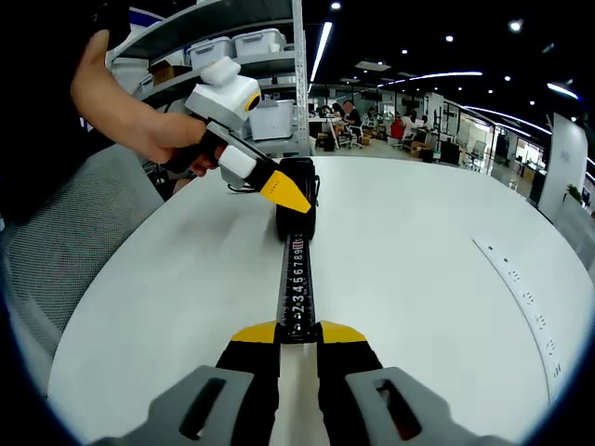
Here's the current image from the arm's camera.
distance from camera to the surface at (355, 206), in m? 0.298 m
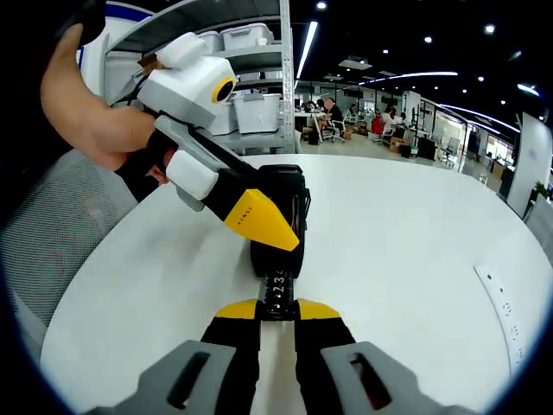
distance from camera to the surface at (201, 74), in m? 0.102 m
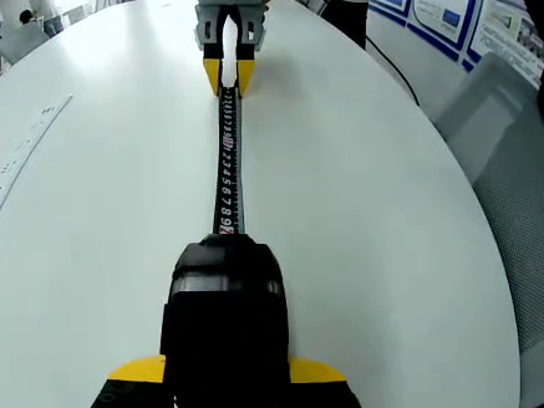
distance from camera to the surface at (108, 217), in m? 0.184 m
